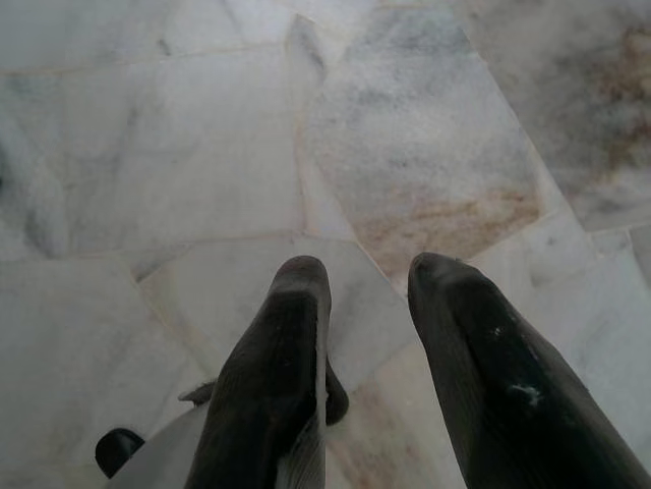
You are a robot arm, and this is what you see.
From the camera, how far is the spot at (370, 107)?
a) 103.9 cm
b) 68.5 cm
b
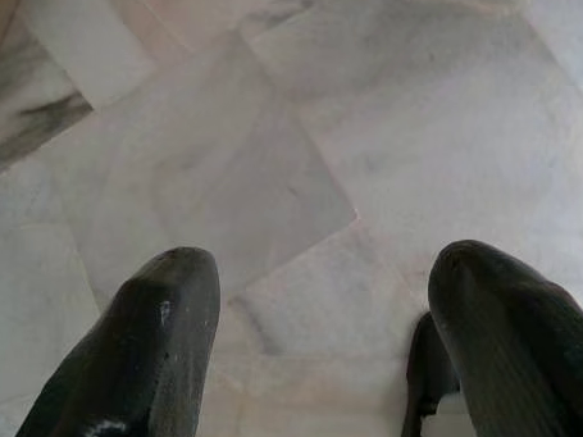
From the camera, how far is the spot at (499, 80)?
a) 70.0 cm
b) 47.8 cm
a
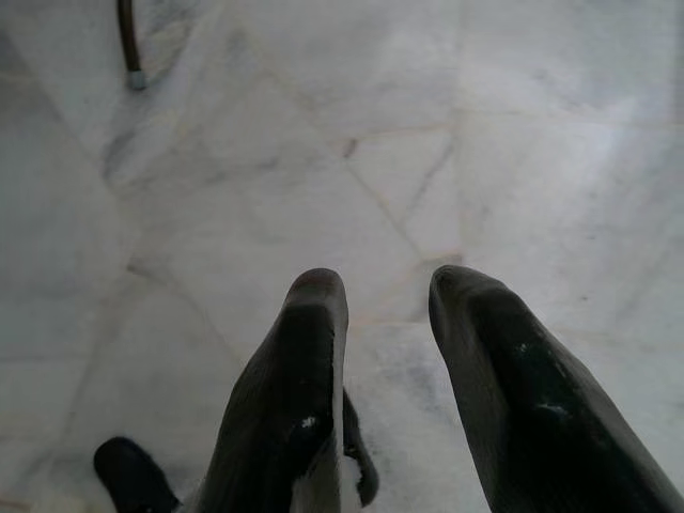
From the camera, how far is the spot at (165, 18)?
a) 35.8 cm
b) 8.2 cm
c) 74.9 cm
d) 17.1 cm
c
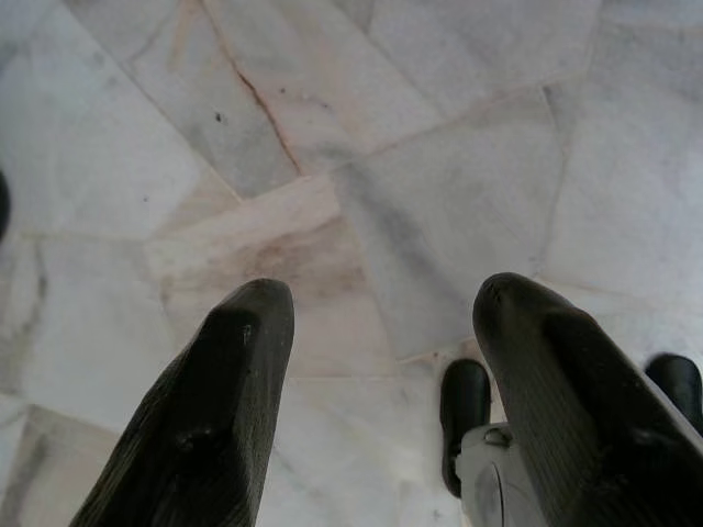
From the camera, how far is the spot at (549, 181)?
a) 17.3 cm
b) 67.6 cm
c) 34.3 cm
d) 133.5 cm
b
